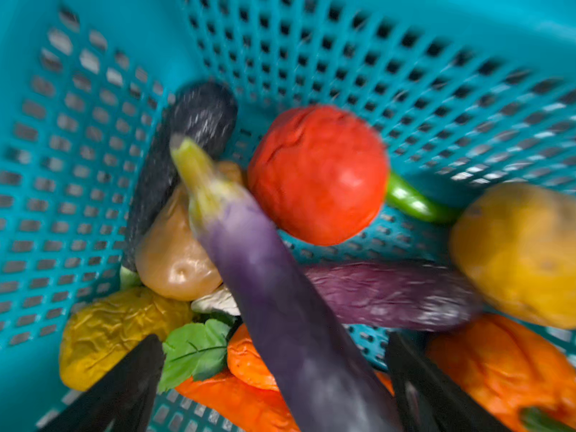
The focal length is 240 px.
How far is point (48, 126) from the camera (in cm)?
11.6
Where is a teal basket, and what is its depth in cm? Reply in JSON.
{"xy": [53, 149], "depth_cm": 12.1}
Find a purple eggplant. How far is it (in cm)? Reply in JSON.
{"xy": [270, 284], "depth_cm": 9.9}
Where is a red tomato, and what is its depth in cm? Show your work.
Position in the image: (318, 175)
Opposite edges: (261, 141), (380, 207)
Size in pixels = √((380 - 261)² + (207 - 141)²) = 136 px
Real size ≈ 6.9 cm
Distance = focal length × real size / size in pixels = 240 × 6.9 / 136 = 12.2 cm
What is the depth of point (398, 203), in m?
0.16
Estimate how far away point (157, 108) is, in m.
0.17
